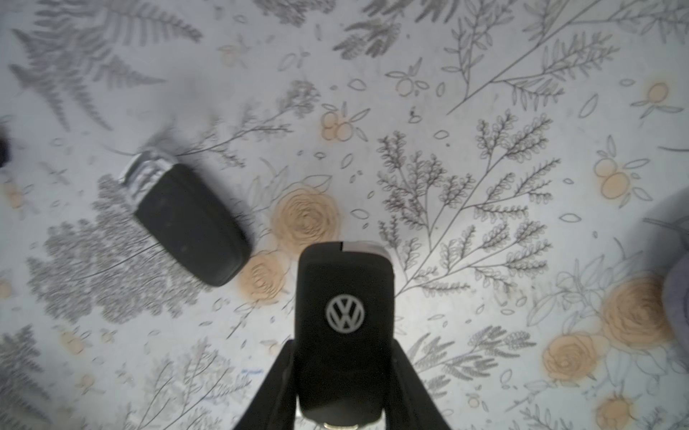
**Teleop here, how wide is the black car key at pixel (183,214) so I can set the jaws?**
About 3.9 cm

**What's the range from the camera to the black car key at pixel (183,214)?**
About 12.8 cm

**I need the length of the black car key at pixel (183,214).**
About 8.4 cm

